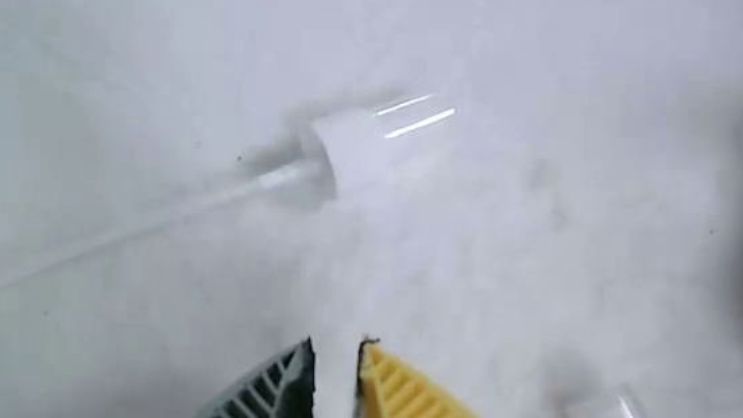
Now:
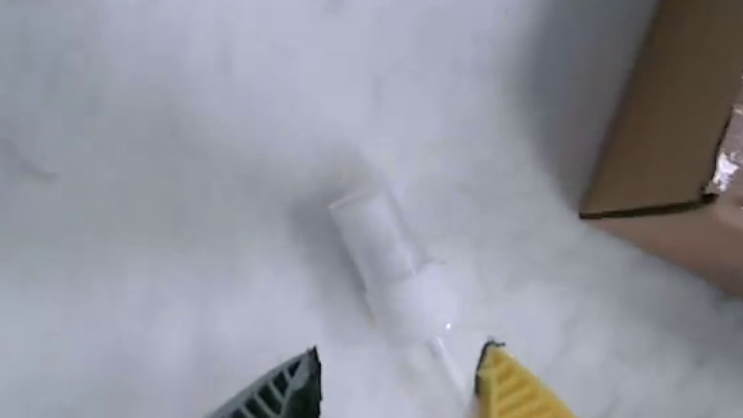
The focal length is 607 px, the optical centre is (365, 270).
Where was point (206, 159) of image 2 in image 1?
[451, 359]
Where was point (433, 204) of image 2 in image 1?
[671, 408]
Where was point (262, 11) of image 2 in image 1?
[498, 230]
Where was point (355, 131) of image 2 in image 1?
[588, 335]
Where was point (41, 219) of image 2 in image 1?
hidden
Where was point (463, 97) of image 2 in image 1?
[688, 305]
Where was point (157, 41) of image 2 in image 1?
[409, 255]
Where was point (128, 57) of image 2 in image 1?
[385, 268]
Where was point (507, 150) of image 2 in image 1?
[738, 355]
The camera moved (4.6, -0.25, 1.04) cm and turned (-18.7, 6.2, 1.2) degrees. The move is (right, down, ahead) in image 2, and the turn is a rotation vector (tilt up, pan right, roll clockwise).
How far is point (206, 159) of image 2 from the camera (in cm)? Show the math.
Match in image 1: (451, 359)
Lens distortion: small
Corrected for the turn = (451, 359) rotated by (18.7, -6.2, -1.2) degrees = (384, 158)
Shift in x = 384 - 206 = 178 px
Pixels from centre = 384 - 365 = 19 px
Depth = (focal length · move right - pixels from centre · move ahead) / shift = (607 · 4.6 - 19 · 1.04) / 178 = (2792.2 - 19.76) / 178 = 2772.44 / 178 = 15.6 cm
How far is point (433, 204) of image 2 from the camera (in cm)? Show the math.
Match in image 1: (671, 408)
Lens distortion: small
Corrected for the turn = (671, 408) rotated by (18.7, -6.2, -1.2) degrees = (588, 200)
Shift in x = 588 - 433 = 155 px
Pixels from centre = 588 - 365 = 223 px
Depth = (focal length · move right - pixels from centre · move ahead) / shift = (607 · 4.6 - 223 · 1.04) / 155 = (2792.2 - 231.92) / 155 = 2560.28 / 155 = 16.5 cm
